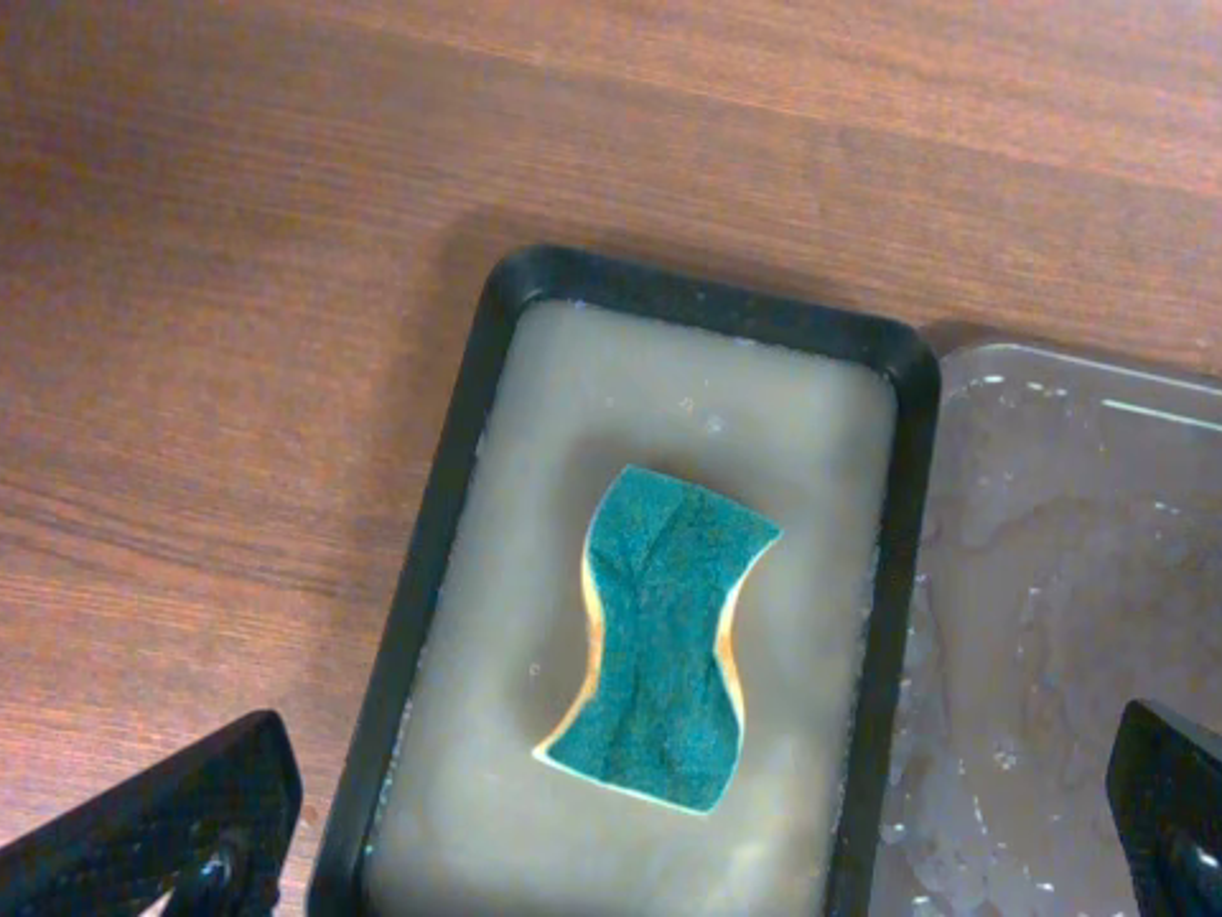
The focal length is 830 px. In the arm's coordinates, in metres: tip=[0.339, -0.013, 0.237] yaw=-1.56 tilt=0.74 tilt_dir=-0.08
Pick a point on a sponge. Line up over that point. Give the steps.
Sponge: at (647, 734)
Going straight down, the gripper lands at: (659, 717)
Error right in the image ≈ -0.003 m
Error up in the image ≈ -0.006 m
Image right, in the arm's axes = (cos(yaw), sin(yaw)) = (cos(-1.56), sin(-1.56)) = (0.011, -1.000)
Image up, in the arm's axes = (-sin(yaw), cos(yaw)) = (1.000, 0.011)
Move = error right × image right + error up × image up = -0.003 × (0.011, -1.000) + (-0.006) × (1.000, 0.011) = (-0.006, 0.003) m
New position = tip + move = (0.339, -0.013) + (-0.006, 0.003) = (0.333, -0.010) m
Length of the move = √((-0.006)² + 0.003²) = 0.007 m
Lined up already (within 0.02 m)? 0.007 < 0.02, so yes
